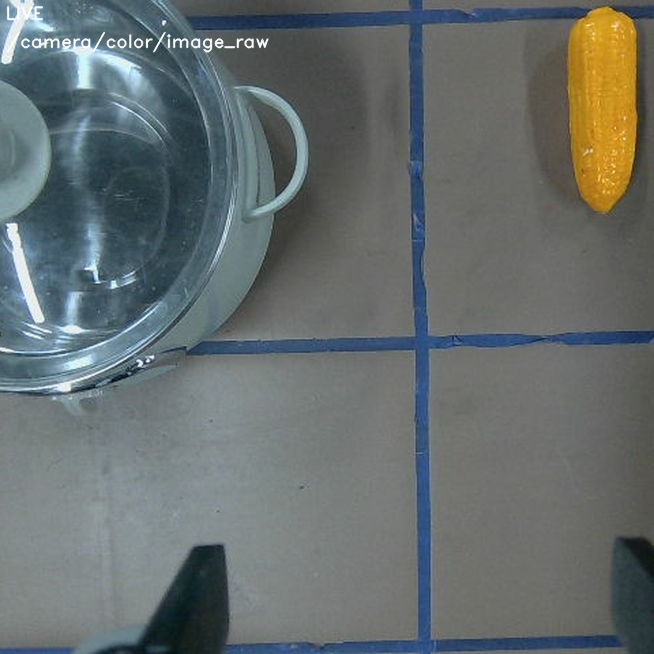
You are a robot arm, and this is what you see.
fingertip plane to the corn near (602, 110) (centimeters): 28.3
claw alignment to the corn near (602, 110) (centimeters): right by 14.6, up by 17.9
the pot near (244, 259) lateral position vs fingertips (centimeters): left by 8.7
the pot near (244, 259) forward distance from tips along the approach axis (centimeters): 22.8
